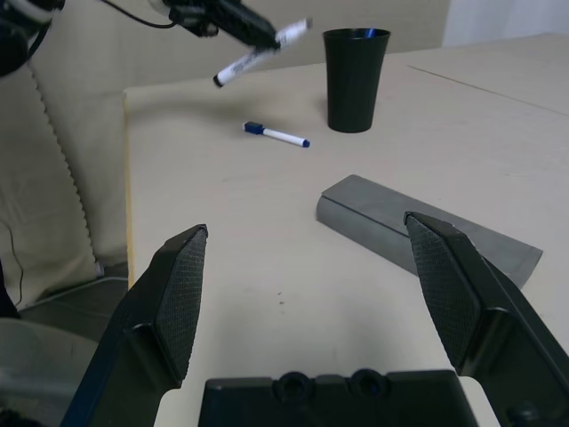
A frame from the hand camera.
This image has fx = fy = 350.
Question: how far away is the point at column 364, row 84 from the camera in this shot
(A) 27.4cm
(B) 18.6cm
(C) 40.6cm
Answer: (C) 40.6cm

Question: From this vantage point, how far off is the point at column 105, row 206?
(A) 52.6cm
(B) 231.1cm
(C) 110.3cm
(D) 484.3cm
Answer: (C) 110.3cm

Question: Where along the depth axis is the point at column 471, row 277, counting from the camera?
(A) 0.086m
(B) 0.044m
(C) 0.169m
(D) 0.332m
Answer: (A) 0.086m

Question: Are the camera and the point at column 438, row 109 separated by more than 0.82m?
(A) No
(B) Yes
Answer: (A) No

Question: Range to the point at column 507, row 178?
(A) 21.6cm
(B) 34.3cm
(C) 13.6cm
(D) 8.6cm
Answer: (B) 34.3cm

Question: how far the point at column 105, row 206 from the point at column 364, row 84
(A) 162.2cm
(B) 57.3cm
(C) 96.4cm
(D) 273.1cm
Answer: (C) 96.4cm

